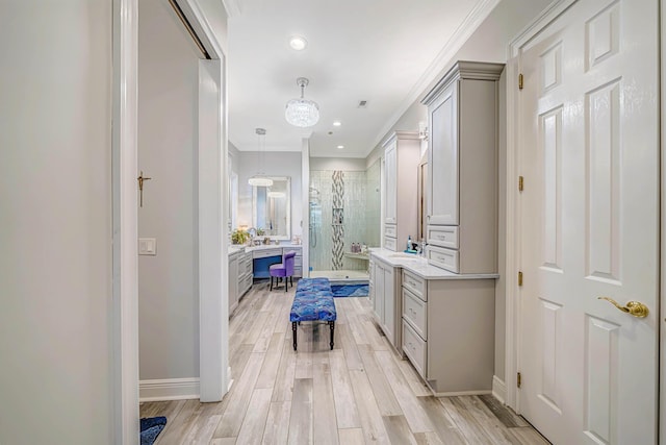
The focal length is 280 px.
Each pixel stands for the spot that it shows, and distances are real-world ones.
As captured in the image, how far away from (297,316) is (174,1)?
99.6 inches

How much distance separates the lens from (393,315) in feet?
9.02

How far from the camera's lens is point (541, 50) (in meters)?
1.68

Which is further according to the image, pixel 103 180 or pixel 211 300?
pixel 211 300

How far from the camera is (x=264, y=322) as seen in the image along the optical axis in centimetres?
364

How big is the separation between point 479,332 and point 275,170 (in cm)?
535

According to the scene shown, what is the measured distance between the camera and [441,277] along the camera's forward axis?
2078 millimetres

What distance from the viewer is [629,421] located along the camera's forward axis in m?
1.21

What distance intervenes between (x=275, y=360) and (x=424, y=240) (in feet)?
6.80

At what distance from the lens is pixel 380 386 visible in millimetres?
2221

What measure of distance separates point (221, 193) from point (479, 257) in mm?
1963

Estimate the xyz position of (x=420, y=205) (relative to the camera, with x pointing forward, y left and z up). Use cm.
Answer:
(358, -112, 21)

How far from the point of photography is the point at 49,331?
25.8 inches

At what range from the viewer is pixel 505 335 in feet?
6.49

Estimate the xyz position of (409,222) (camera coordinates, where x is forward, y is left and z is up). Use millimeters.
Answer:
(3604, -976, 0)

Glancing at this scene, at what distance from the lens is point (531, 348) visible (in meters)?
1.78

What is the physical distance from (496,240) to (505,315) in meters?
0.53

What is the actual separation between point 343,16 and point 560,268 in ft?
7.85

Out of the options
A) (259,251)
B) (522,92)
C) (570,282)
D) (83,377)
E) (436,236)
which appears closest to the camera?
(83,377)

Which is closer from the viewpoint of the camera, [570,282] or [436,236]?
[570,282]

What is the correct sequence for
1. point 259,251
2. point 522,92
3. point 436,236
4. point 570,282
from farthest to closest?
point 259,251, point 436,236, point 522,92, point 570,282

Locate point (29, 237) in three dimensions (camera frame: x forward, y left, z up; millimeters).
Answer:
(610, 656, -31)
